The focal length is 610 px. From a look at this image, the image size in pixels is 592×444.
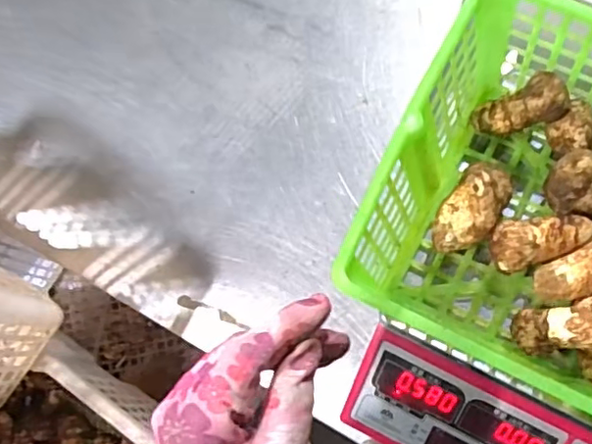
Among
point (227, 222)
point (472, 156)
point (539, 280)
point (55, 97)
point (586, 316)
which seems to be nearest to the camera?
point (586, 316)

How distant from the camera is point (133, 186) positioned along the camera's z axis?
0.632 metres

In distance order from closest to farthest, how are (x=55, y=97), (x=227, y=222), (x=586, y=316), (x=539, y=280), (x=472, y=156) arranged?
(x=586, y=316)
(x=539, y=280)
(x=472, y=156)
(x=227, y=222)
(x=55, y=97)

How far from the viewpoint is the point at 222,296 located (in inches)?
22.98

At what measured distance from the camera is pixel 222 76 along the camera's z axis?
2.060 ft

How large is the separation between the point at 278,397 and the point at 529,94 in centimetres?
26.4

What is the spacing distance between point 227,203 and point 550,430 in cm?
35.7

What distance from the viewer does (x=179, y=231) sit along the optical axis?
612 mm

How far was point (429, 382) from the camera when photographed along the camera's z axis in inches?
17.68

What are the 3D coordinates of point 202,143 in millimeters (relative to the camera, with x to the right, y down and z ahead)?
(-82, -69, 617)

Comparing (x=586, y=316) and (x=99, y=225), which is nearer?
(x=586, y=316)

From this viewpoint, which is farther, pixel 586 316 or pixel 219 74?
pixel 219 74

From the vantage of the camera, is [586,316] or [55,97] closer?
[586,316]

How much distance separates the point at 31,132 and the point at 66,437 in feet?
1.019

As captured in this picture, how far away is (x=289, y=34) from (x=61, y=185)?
0.265 meters

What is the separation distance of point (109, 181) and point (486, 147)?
37.0 cm

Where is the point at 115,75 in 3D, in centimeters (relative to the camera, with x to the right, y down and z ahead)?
(-16.5, -13.3, 65.4)

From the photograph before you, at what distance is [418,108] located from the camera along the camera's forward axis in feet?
1.193

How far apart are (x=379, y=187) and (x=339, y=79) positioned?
278 mm

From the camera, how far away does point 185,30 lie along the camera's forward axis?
0.651 metres

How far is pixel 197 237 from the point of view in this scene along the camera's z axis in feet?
1.984

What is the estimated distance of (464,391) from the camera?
0.437 m

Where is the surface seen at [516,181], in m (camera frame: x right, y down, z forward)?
(0.163, -0.030, 0.437)
